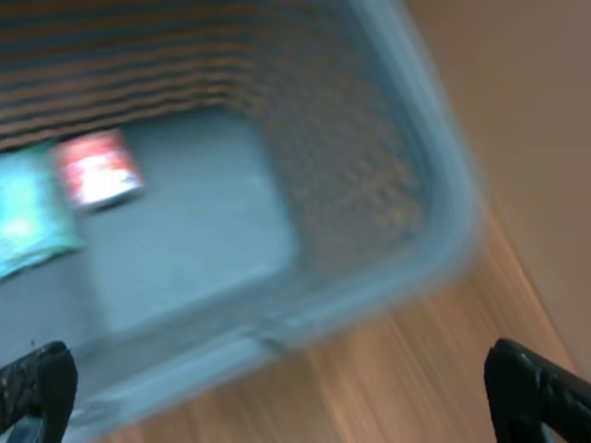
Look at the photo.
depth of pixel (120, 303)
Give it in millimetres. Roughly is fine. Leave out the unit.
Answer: 409
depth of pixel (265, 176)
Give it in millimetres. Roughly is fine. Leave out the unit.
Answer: 497
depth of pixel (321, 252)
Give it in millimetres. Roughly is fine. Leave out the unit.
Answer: 438
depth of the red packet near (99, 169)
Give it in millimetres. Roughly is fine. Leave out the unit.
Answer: 409
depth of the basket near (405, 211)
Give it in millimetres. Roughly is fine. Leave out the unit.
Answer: 306
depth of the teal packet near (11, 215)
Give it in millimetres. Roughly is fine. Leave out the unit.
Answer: 373
